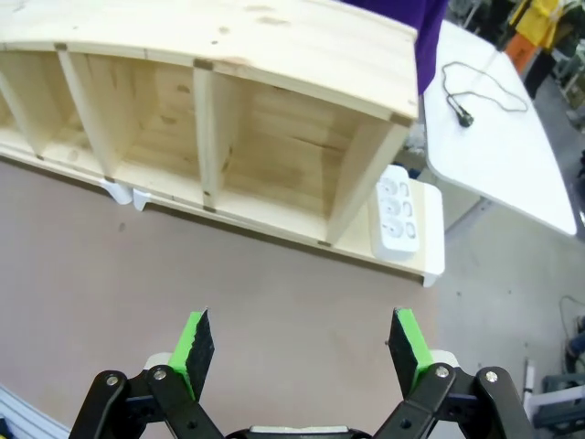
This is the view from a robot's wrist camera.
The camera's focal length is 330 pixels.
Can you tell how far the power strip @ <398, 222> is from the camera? around 52.7 cm
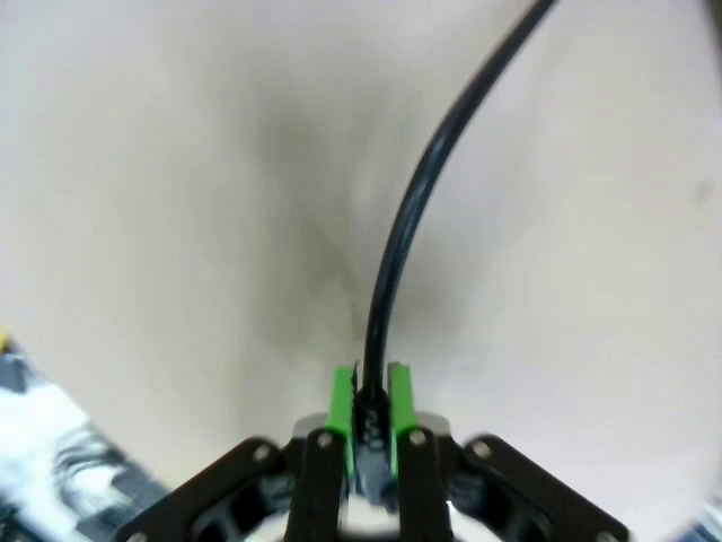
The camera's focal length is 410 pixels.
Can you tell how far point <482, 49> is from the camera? around 12.8 cm
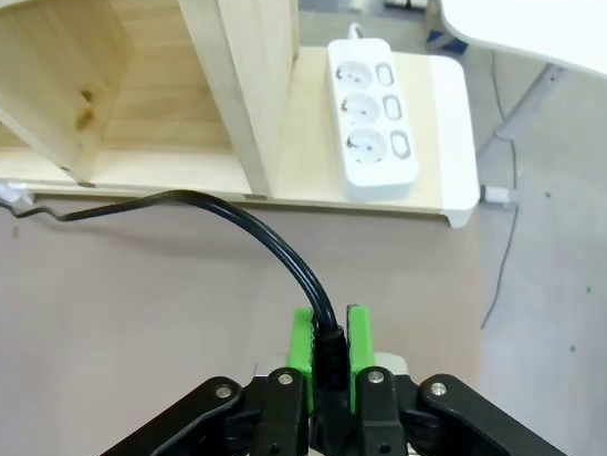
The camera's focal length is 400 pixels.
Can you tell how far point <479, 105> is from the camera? around 150.4 cm
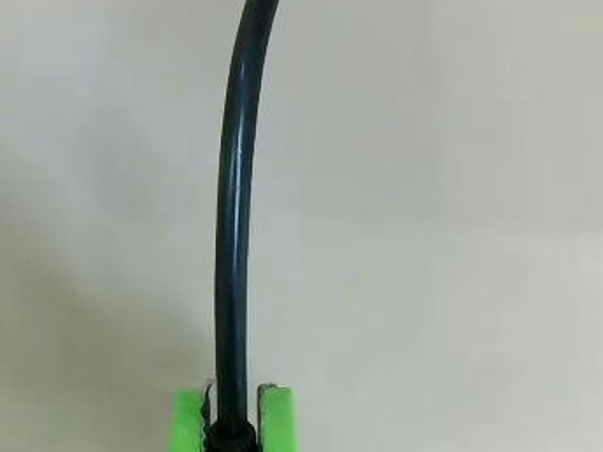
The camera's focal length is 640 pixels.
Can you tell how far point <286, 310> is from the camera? around 21.8 cm
